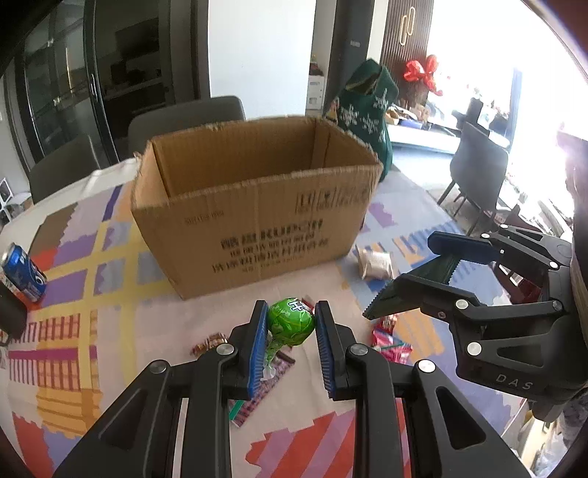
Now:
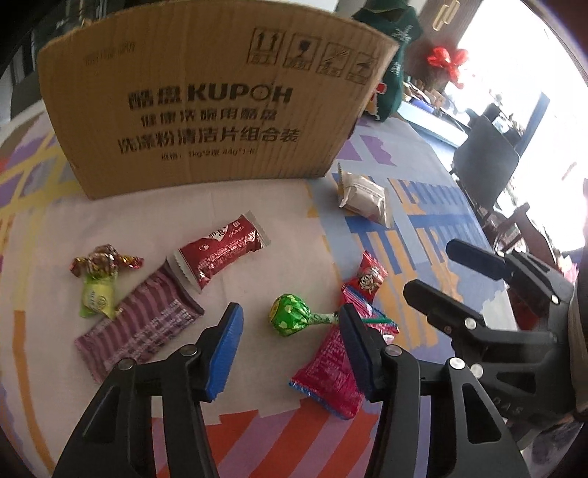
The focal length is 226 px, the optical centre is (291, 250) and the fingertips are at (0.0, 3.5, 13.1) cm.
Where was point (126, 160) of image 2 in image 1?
[217, 275]
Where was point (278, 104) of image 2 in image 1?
[315, 229]
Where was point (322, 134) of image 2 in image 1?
[343, 235]
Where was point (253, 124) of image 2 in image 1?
[300, 243]
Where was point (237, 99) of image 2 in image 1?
[291, 233]
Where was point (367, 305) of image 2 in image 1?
[389, 337]
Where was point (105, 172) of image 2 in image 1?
[200, 283]
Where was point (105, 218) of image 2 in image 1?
[202, 313]
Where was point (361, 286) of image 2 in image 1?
[383, 327]
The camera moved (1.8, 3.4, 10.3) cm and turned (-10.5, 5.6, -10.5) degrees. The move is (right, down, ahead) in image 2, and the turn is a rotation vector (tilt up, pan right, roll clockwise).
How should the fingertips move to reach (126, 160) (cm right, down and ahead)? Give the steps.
Same point in image 1: (217, 275)
Lens distortion: too large to triangulate
Estimated depth ≈ 12.4 cm
Right of the camera ≈ -12.1 cm
Down from the camera ≈ -6.6 cm
From the fingertips = (right, down, depth) - fingertips = (-12.1, -6.6, 12.4) - (0.0, 3.5, 13.1) = (-12.1, -10.1, -0.7) cm
Between the fingers? no
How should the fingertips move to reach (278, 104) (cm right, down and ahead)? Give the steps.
Same point in image 1: (315, 229)
Lens distortion: too large to triangulate
Estimated depth ≈ 12.5 cm
Right of the camera ≈ -0.9 cm
Down from the camera ≈ -9.5 cm
From the fingertips = (right, down, depth) - fingertips = (-0.9, -9.5, 12.5) - (0.0, 3.5, 13.1) = (-0.9, -13.0, -0.6) cm
Between the fingers? no
